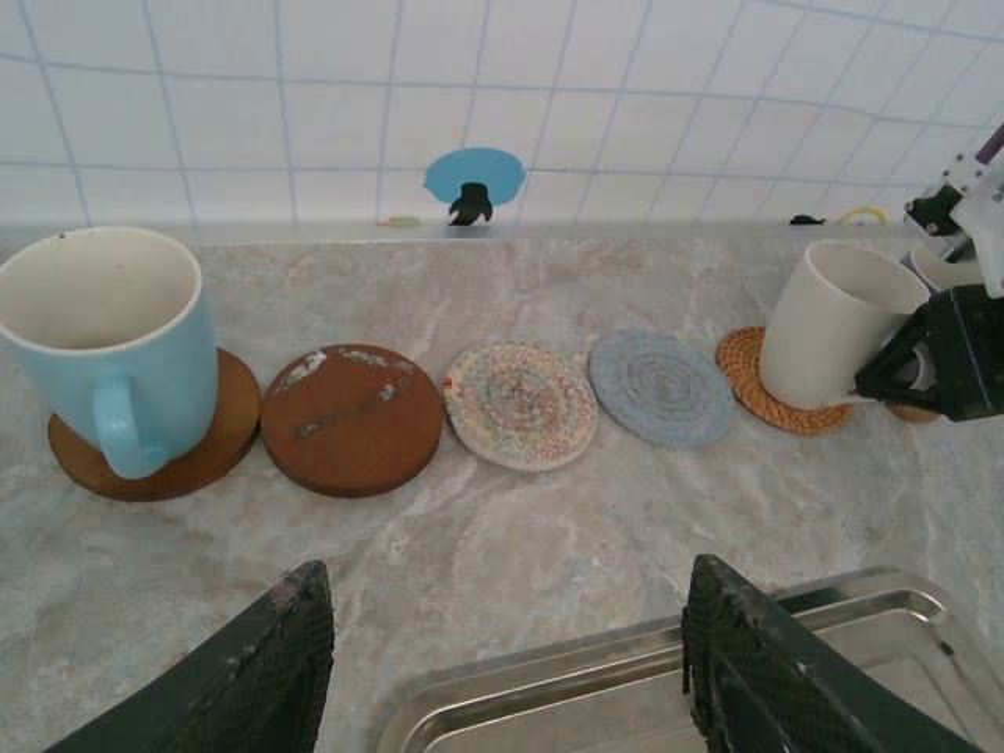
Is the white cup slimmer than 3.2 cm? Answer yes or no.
No

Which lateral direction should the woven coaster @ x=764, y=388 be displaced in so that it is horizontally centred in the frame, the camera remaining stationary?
Left

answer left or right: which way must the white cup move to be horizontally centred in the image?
Left

